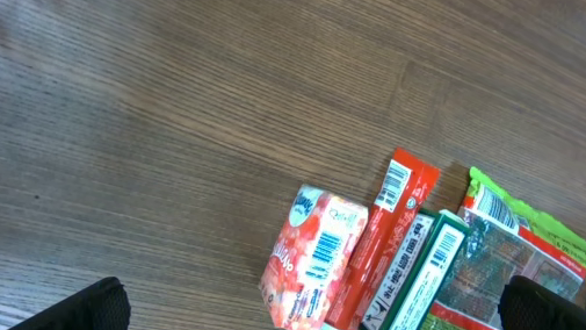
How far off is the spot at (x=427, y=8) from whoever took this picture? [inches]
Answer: Depth: 10.0 in.
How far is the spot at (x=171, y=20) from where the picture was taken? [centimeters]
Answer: Around 22.0 cm.
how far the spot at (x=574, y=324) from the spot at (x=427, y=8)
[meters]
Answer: Best guess: 0.236 m.
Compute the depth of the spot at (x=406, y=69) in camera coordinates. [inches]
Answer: About 9.9 in.
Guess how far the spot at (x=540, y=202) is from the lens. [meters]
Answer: 0.283 m from the camera.
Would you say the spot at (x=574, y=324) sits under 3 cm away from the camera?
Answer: no
